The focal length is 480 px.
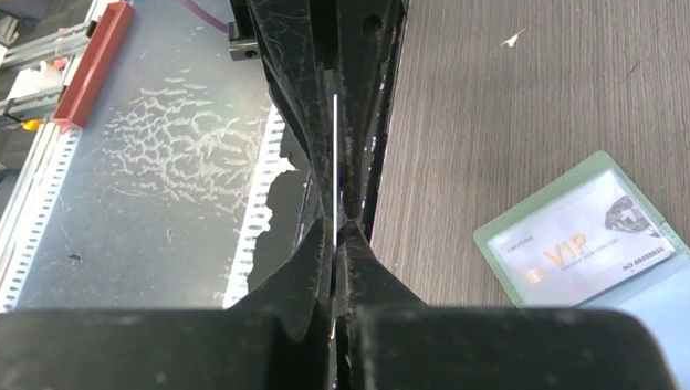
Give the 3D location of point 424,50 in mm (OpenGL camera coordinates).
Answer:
(72, 132, -429)

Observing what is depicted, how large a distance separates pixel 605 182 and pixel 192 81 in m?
0.462

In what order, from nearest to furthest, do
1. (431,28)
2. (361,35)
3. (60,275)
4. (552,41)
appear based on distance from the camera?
(361,35)
(552,41)
(431,28)
(60,275)

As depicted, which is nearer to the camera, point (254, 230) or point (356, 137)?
point (356, 137)

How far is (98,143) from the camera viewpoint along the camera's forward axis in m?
0.628

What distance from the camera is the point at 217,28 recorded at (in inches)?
22.79

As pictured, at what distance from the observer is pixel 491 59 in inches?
15.42

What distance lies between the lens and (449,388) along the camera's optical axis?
0.031 m

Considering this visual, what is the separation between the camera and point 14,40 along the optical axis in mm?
3249

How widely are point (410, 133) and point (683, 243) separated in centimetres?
20.6

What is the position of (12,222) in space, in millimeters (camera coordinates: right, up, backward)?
(-464, -39, -662)

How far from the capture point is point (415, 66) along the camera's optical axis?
427 millimetres

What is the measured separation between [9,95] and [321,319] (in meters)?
0.920

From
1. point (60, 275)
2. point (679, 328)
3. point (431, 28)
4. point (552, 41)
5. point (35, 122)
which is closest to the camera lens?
point (679, 328)

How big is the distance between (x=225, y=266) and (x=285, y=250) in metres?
0.068

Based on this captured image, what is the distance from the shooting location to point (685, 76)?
31.5 centimetres

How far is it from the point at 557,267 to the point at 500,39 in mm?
198

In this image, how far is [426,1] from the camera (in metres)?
0.447

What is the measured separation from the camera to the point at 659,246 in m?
0.283

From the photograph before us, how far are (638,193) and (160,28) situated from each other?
2.012 feet

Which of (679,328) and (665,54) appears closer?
(679,328)

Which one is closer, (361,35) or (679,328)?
(361,35)

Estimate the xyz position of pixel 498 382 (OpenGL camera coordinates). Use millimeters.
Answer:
(10, -12, -31)
